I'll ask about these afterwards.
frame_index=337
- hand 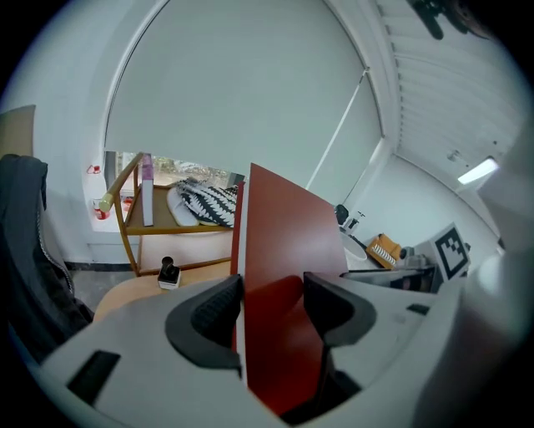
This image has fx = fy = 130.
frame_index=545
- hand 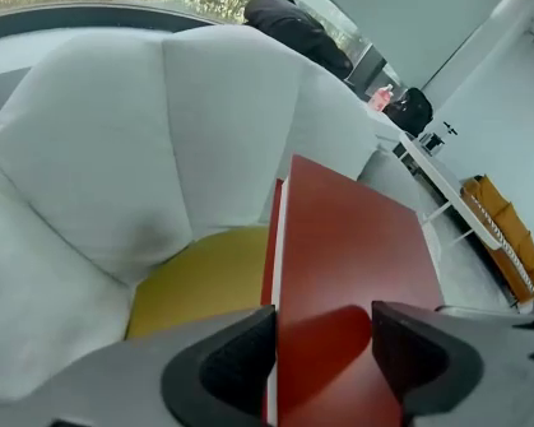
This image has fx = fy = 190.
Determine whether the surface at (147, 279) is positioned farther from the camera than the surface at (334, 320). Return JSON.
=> {"result": true}
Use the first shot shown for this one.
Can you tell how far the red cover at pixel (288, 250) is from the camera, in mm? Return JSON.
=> {"result_mm": 120}
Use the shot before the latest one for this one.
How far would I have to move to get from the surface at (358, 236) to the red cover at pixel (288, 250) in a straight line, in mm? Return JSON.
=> {"result_mm": 3946}
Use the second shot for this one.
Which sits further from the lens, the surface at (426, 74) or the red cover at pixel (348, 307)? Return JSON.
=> {"result": "surface at (426, 74)"}
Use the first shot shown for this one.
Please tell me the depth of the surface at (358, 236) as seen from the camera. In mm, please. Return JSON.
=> {"result_mm": 3119}
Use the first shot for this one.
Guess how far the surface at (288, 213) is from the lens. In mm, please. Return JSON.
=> {"result_mm": 134}
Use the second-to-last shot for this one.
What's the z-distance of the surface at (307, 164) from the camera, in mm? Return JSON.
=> {"result_mm": 1229}
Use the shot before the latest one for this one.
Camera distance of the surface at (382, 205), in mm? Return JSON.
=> {"result_mm": 2660}
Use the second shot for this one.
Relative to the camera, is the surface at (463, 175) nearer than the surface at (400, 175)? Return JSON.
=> {"result": false}
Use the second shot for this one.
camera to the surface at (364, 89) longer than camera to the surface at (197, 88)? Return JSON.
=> {"result": true}
